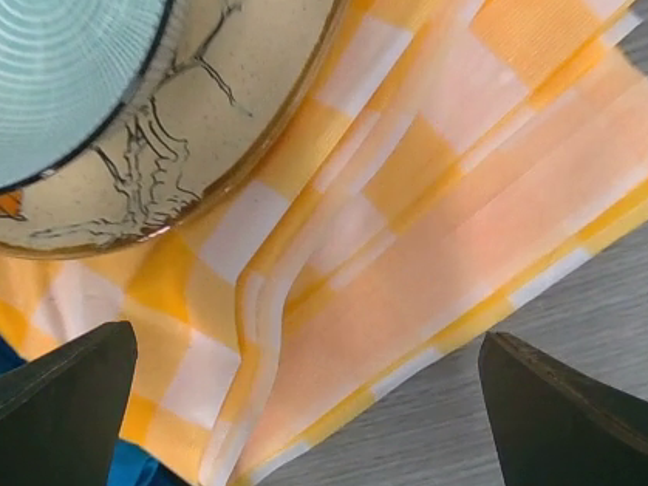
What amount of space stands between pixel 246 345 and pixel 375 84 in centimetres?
7.7

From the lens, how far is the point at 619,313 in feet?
0.598

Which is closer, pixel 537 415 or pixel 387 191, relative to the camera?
pixel 537 415

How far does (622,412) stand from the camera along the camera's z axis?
0.091 metres

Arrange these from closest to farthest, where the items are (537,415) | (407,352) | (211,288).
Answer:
1. (537,415)
2. (211,288)
3. (407,352)

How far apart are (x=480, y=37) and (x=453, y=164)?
3.3 cm

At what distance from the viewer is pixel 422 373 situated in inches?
7.56

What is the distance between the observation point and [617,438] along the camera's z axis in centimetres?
8.2

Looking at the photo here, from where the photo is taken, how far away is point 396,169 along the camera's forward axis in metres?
0.167

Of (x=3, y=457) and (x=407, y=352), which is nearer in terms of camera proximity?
(x=3, y=457)

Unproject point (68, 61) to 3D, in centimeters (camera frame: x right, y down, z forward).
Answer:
(-5.7, -4.0, 13.4)

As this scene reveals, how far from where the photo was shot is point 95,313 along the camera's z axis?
0.179m

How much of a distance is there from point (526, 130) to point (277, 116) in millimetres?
69

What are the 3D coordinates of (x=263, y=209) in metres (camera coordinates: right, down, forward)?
(-0.016, -0.008, 0.157)

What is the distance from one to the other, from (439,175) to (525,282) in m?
0.040

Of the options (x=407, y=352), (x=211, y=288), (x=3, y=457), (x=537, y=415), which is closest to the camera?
(x=3, y=457)

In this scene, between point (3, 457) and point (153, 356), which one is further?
point (153, 356)

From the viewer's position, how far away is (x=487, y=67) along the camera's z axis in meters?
0.163

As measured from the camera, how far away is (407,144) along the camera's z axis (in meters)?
0.165

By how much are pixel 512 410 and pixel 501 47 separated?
0.095 meters

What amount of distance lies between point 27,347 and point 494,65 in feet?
0.519

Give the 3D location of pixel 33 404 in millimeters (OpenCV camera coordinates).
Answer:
(-47, 26, 96)

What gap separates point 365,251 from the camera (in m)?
0.175
